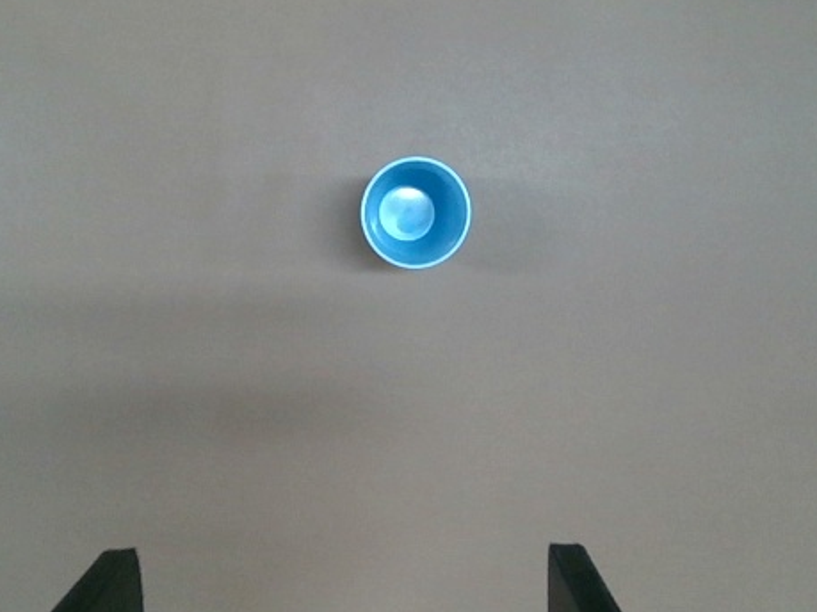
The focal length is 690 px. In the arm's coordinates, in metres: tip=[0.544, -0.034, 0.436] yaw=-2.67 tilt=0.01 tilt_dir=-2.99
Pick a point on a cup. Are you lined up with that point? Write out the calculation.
Cup: pixel (415, 212)
Where the gripper would land: (366, 313)
Gap right in the picture ~ 0.041 m
Gap up in the picture ~ 0.087 m
Picture right, in the arm's axes = (cos(yaw), sin(yaw)) = (cos(-2.67), sin(-2.67)) = (-0.891, -0.454)
Picture up, in the arm's axes = (-sin(yaw), cos(yaw)) = (0.454, -0.891)
Move = gap right * picture right + gap up * picture up = 0.041 * (-0.891, -0.454) + 0.087 * (0.454, -0.891) = (0.003, -0.096) m
Goal = tip + move = (0.544, -0.034) + (0.003, -0.096) = (0.547, -0.130) m
Length of the move = sqrt(0.003**2 + (-0.096)**2) = 0.096 m
Lined up (within 0.02 m)? 0.096 >= 0.02, so no
